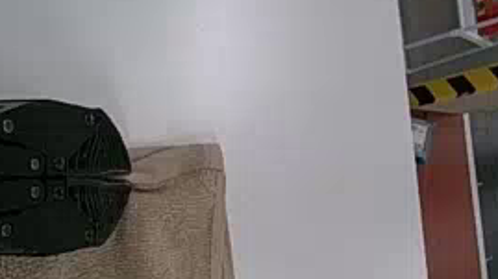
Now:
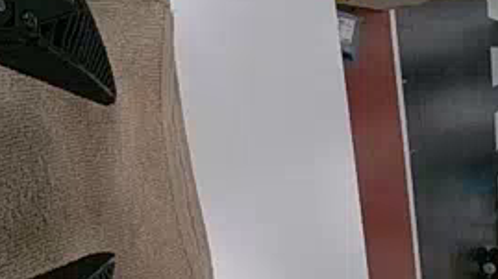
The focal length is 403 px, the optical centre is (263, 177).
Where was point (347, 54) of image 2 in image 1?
[419, 158]
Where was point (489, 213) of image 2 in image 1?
out of view
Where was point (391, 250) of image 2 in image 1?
out of view
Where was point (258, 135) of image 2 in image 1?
out of view
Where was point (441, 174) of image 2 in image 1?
out of view
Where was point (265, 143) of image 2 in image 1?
out of view
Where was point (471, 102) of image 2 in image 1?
out of view
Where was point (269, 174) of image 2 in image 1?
out of view
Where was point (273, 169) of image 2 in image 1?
out of view
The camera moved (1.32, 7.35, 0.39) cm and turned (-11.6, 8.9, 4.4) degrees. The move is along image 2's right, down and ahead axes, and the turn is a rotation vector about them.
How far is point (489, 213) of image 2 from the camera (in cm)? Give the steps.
Match in image 1: out of view, so can't triangulate
Estimated depth: about 542.4 cm
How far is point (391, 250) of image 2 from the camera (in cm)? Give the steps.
Match in image 1: out of view, so can't triangulate
Estimated depth: about 287.6 cm
